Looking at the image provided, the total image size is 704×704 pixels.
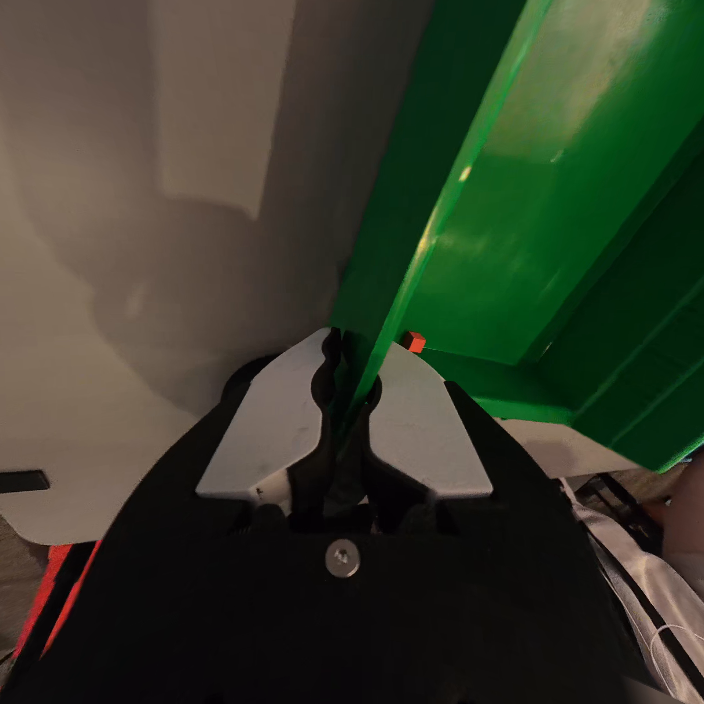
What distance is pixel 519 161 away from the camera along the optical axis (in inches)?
6.07

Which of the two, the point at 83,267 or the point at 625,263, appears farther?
the point at 625,263

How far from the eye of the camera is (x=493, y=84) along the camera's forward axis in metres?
0.07

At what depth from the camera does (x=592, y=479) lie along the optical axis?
2.05 m

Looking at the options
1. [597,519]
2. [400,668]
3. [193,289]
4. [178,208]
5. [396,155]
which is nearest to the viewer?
[400,668]

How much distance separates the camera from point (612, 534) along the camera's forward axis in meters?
0.40

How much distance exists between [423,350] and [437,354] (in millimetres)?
11

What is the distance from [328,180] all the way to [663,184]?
197 mm

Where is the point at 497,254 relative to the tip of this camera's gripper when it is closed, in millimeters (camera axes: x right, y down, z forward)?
(90, -51, 37)

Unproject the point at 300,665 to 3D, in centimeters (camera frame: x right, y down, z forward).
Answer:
(-0.7, 4.1, 3.9)

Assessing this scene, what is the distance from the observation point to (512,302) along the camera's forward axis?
201 millimetres

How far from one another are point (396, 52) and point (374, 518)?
317 mm

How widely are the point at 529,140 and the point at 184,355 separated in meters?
0.22

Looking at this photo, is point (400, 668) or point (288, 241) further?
point (288, 241)

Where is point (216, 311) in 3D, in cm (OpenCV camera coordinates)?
(-7.7, -2.3, 16.9)

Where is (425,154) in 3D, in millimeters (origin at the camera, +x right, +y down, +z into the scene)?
(22, -60, 89)

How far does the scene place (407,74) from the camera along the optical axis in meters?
0.13

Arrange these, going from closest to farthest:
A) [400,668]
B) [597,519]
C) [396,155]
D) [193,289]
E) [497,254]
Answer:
[400,668] < [396,155] < [193,289] < [497,254] < [597,519]

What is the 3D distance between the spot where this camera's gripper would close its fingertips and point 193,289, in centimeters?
9.0

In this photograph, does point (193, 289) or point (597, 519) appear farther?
point (597, 519)

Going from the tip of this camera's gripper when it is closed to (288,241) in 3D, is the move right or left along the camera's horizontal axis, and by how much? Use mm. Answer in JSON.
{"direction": "left", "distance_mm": 33}

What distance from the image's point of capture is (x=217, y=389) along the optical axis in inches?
7.84

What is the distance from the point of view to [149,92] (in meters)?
0.12

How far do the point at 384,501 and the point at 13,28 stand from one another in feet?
0.64

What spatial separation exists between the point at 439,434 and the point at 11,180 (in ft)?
0.63

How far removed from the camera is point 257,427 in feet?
0.26

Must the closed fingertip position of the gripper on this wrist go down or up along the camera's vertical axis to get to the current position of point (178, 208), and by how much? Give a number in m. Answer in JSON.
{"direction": "up", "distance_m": 0.059}
